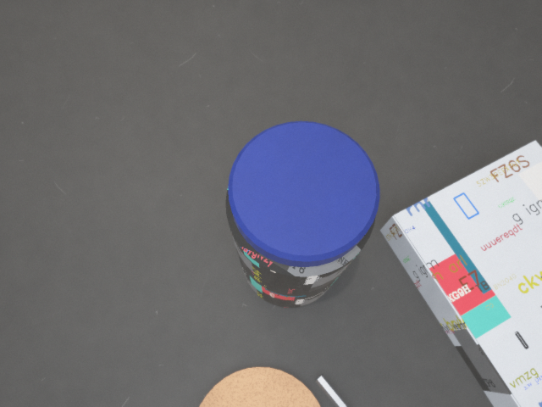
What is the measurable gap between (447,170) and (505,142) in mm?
59

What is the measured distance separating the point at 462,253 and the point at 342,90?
174 mm

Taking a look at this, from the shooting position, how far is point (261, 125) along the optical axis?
1.169 ft

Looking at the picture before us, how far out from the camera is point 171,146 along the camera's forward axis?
349mm

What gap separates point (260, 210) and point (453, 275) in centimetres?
16.9

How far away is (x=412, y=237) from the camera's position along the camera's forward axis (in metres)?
0.285

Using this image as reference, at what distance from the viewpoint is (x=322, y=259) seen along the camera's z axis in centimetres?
16.8

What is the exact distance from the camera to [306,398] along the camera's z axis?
0.278 metres

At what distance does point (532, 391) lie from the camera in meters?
0.252

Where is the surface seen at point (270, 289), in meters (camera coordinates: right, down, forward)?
(0.000, 0.049, 0.238)

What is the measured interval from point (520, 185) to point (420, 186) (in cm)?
7.0

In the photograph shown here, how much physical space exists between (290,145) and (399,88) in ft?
0.745

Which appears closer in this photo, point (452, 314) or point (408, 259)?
point (452, 314)

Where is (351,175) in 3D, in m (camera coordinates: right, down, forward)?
(0.035, -0.012, 0.179)

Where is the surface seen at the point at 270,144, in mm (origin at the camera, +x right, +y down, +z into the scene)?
(0, -26, 184)

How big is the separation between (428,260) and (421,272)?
0.014 meters

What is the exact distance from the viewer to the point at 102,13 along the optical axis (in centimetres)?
39.9

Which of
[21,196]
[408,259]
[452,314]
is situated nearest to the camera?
[452,314]

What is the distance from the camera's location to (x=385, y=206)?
13.01 inches

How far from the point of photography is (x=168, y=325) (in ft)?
0.979

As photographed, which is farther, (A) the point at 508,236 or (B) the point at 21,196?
(B) the point at 21,196

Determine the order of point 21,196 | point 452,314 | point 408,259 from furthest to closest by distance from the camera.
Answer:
point 21,196
point 408,259
point 452,314

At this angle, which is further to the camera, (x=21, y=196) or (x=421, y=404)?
(x=21, y=196)
